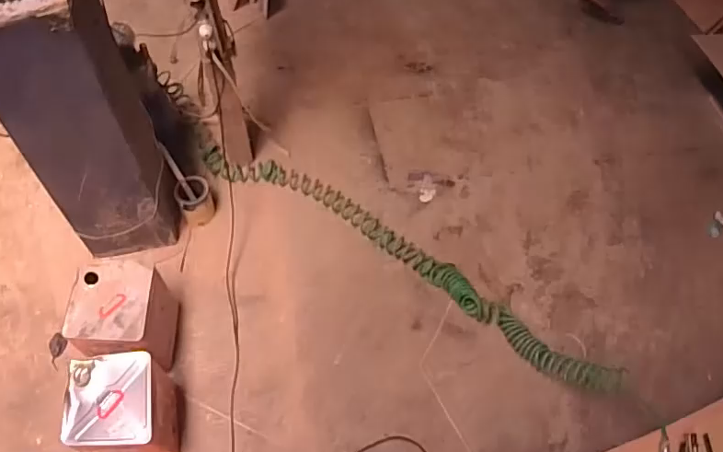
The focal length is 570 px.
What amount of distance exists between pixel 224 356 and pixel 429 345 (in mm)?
553

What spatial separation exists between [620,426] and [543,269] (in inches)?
20.27

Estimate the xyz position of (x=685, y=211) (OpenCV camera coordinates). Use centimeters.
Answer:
(116.5, -4.5, 177.2)

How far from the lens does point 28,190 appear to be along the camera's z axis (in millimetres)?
1750

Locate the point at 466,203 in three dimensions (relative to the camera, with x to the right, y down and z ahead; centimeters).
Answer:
(32.8, -6.9, 174.2)

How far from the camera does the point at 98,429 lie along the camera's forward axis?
1106 millimetres

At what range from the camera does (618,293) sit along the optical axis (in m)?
1.577

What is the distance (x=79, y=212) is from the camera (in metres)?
1.424

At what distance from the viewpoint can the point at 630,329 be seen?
1503 millimetres

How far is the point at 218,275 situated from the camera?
1604mm

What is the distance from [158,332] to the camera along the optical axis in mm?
1358

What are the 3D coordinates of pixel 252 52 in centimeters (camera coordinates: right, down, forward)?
(-40.6, -67.1, 209.1)

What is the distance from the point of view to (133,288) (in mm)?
1319

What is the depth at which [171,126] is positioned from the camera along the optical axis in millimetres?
1784

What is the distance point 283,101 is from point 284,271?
68.1 centimetres
